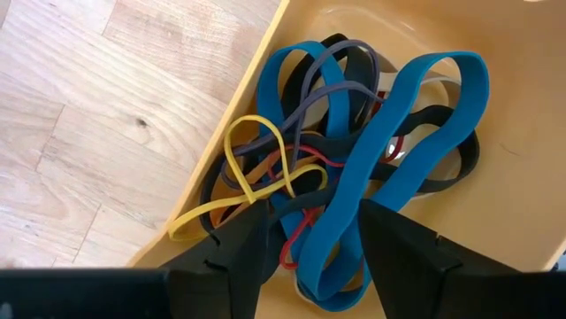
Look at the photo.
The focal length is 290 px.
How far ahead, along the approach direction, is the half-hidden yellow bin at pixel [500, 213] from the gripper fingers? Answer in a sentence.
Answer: The remaining forward travel before the fingers are even with the half-hidden yellow bin at pixel [500, 213] is 1.8cm.
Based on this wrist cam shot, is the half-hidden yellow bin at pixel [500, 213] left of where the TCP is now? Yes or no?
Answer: No
